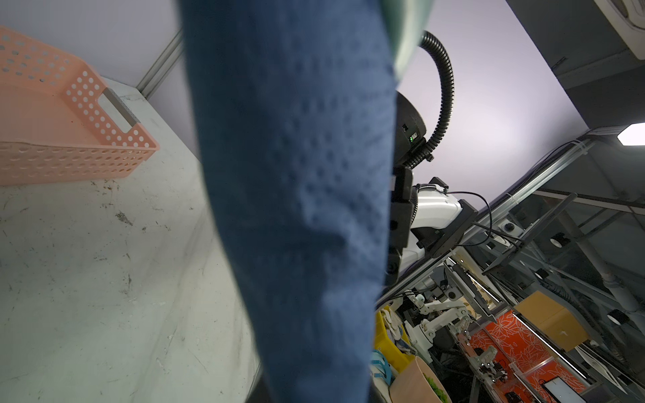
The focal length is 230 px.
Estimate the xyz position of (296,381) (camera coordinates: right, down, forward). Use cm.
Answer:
(-0.5, 4.6, 6.1)

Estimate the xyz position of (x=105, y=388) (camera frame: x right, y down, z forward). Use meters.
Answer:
(-0.215, 0.182, 0.232)

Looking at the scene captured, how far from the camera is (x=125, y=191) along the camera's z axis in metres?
0.408

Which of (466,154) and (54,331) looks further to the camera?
(466,154)

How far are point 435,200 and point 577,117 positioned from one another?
2.276ft

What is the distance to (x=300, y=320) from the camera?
0.063m

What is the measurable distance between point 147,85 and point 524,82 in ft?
3.733

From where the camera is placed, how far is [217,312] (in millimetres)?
398

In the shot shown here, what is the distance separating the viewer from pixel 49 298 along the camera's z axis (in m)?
0.241

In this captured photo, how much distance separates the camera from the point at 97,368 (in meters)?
0.236

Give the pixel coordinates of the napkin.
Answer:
(296, 209)

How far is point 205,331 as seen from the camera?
1.167 feet

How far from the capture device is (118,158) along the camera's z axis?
0.367m

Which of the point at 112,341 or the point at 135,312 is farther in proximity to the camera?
the point at 135,312

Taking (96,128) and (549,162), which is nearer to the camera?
(96,128)

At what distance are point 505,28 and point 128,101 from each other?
105.0 centimetres

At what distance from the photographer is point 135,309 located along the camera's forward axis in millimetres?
300

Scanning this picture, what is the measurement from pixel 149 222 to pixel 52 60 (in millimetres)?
296
